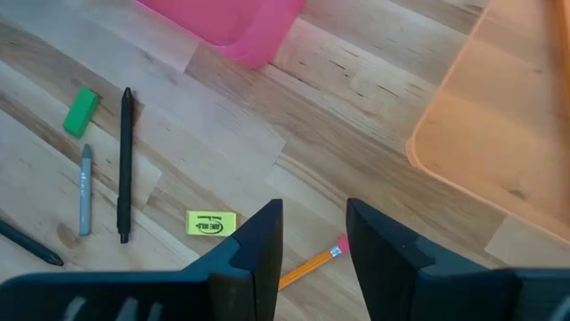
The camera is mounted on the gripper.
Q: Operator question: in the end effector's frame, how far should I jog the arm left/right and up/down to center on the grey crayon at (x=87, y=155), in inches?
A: left: 8.3 in, then down: 1.5 in
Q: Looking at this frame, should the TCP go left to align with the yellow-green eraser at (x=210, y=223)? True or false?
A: true
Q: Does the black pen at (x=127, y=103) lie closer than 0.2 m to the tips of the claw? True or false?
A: false
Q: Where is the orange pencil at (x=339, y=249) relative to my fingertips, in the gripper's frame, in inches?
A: right: 1.1 in, then down: 3.6 in, then forward: 3.7 in
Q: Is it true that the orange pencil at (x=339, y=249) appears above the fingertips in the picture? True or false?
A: false
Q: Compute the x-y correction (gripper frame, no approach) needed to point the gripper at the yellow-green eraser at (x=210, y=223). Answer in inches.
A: left: 3.2 in, then down: 3.2 in
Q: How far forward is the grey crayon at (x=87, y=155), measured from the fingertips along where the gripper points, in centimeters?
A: 16.7 cm
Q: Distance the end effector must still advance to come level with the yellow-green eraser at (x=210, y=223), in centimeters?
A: 11.9 cm
